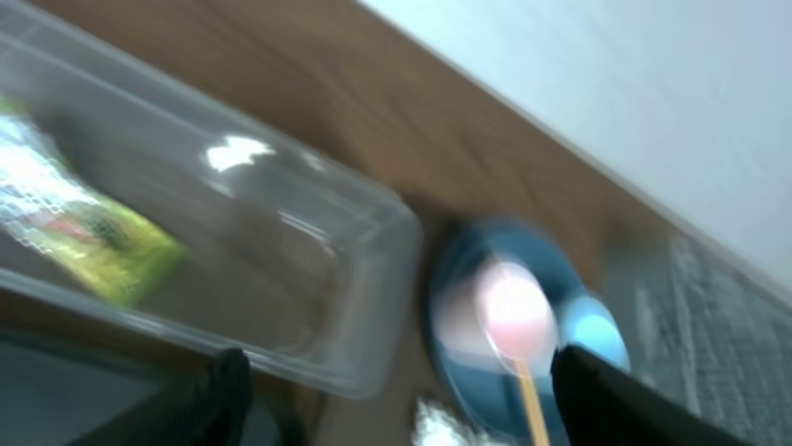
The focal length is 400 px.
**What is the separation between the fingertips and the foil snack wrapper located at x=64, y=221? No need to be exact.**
Approx. 26 cm.

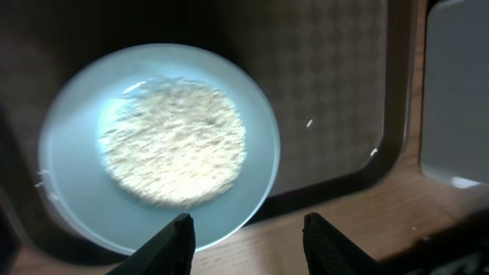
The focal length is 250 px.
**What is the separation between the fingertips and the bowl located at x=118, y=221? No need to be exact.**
Approx. 9 cm.

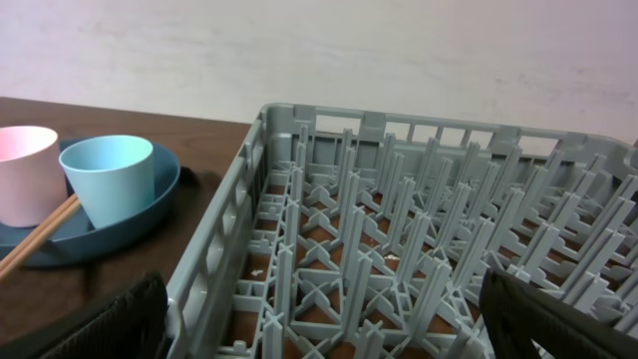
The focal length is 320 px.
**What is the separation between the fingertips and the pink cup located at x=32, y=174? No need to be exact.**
Approx. 32 cm.

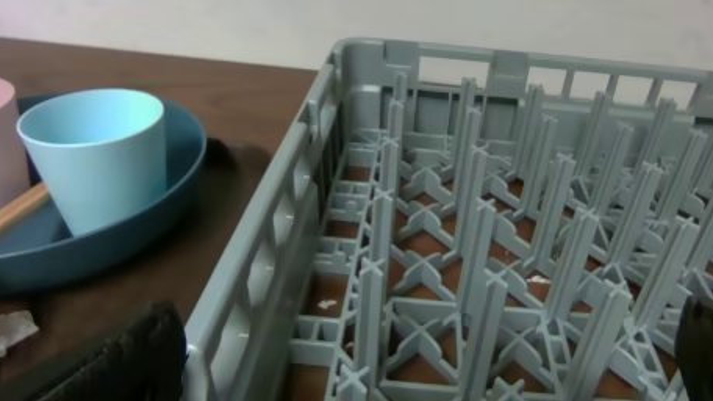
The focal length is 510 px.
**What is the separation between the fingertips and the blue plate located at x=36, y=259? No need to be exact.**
Approx. 26 cm.

